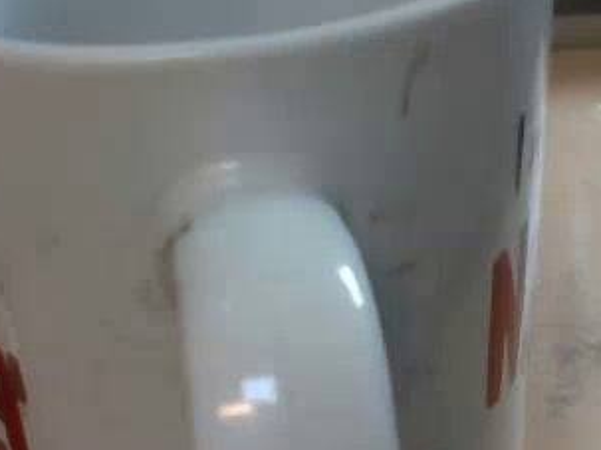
**Question:** What's the range from the camera to pixel x=94, y=429?
**Answer:** That's 136 millimetres.

**Question:** Depth-wise, pixel x=92, y=4 or pixel x=256, y=238: which comes first?
**Answer:** Pixel x=256, y=238 is in front.

**Question:** what is distance of pixel x=72, y=28 to the camera
**Answer:** Somewhere near 172 millimetres.

**Question:** How far is pixel x=423, y=197 from where the picture was taken?
**Answer:** That's 129 millimetres.

**Question:** How far is pixel x=187, y=110 from me, looking through this camera?
**Answer:** It's about 111 millimetres away.

